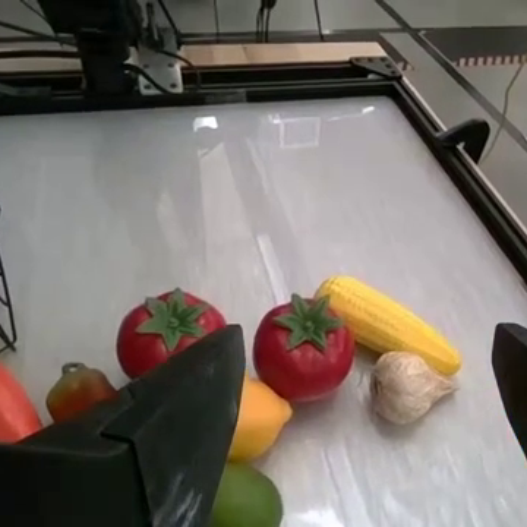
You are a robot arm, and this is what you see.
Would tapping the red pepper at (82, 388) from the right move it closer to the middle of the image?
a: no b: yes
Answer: a
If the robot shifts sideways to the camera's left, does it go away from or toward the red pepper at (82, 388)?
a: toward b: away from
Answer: a
